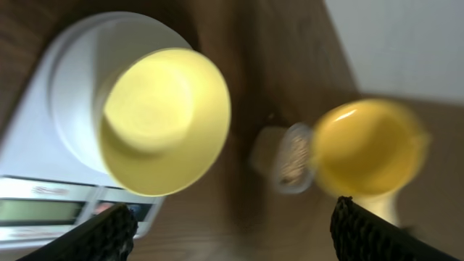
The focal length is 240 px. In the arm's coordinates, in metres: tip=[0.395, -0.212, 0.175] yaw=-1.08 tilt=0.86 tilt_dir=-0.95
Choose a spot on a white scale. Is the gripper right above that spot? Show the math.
White scale: at (55, 192)
Going straight down, the gripper lands at: (99, 134)
Offset right in the image ~ -0.032 m
Offset up in the image ~ -0.049 m
Image right, in the arm's axes = (cos(yaw), sin(yaw)) = (cos(-1.08), sin(-1.08)) = (0.471, -0.882)
Image up, in the arm's axes = (-sin(yaw), cos(yaw)) = (0.882, 0.471)
Move = offset right * image right + offset up * image up = -0.032 * (0.471, -0.882) + (-0.049) * (0.882, 0.471) = (-0.058, 0.005) m
Goal = tip + move = (0.395, -0.212) + (-0.058, 0.005) = (0.337, -0.207) m
Distance to move = sqrt((-0.058)**2 + 0.005**2) = 0.058 m
Lined up (within 0.02 m)? 0.058 >= 0.02, so no
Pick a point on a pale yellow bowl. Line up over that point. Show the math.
Pale yellow bowl: at (167, 117)
Going straight down, the gripper lands at: (99, 134)
Offset right in the image ~ 0.065 m
Offset up in the image ~ -0.003 m
Image right, in the arm's axes = (cos(yaw), sin(yaw)) = (cos(-1.08), sin(-1.08)) = (0.471, -0.882)
Image up, in the arm's axes = (-sin(yaw), cos(yaw)) = (0.882, 0.471)
Move = offset right * image right + offset up * image up = 0.065 * (0.471, -0.882) + (-0.003) * (0.882, 0.471) = (0.028, -0.059) m
Goal = tip + move = (0.395, -0.212) + (0.028, -0.059) = (0.423, -0.271) m
Distance to move = sqrt(0.028**2 + (-0.059)**2) = 0.065 m
Lined up already (within 0.02 m)? 0.065 >= 0.02, so no
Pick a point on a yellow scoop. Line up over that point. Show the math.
Yellow scoop: at (371, 138)
Going straight down, the gripper lands at: (99, 134)
Offset right in the image ~ 0.194 m
Offset up in the image ~ -0.022 m
Image right, in the arm's axes = (cos(yaw), sin(yaw)) = (cos(-1.08), sin(-1.08)) = (0.471, -0.882)
Image up, in the arm's axes = (-sin(yaw), cos(yaw)) = (0.882, 0.471)
Move = offset right * image right + offset up * image up = 0.194 * (0.471, -0.882) + (-0.022) * (0.882, 0.471) = (0.072, -0.181) m
Goal = tip + move = (0.395, -0.212) + (0.072, -0.181) = (0.467, -0.393) m
Distance to move = sqrt(0.072**2 + (-0.181)**2) = 0.195 m
Lined up already (within 0.02 m)? 0.195 >= 0.02, so no
